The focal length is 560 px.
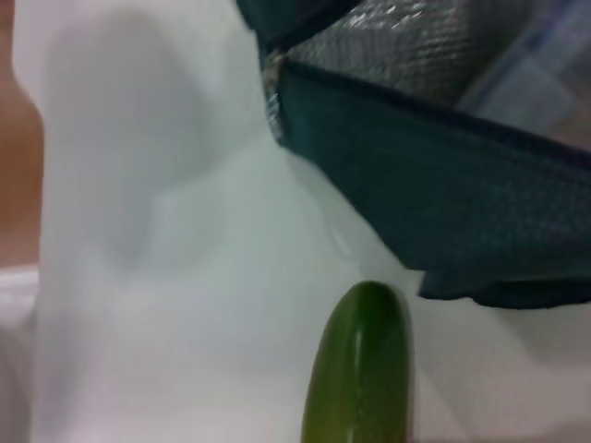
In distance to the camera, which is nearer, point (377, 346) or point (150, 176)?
point (377, 346)

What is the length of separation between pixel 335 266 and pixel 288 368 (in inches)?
2.41

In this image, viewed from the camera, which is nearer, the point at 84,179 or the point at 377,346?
the point at 377,346

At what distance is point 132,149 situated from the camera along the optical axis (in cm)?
35.4

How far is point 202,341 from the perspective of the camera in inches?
12.50

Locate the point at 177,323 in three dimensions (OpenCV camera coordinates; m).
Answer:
(-0.071, 0.058, 0.322)

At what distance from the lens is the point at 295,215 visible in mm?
324

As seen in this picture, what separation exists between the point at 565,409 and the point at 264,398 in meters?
0.151

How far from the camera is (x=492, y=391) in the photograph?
0.279 metres

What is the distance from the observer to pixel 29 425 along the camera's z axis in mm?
334

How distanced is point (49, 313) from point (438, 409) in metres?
0.232

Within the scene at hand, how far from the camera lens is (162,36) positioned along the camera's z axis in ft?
1.214

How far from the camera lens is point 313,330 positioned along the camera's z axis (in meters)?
0.305

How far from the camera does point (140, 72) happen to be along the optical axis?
0.366 meters

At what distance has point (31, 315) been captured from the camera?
34.8 centimetres

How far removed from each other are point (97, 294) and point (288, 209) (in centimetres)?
12.6

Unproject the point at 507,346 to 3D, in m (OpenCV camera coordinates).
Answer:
(0.103, 0.062, 0.282)

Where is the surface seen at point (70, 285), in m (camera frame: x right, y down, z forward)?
(-0.141, 0.038, 0.344)

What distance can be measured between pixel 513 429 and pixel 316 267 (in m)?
0.127

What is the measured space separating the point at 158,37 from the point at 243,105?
0.264 ft
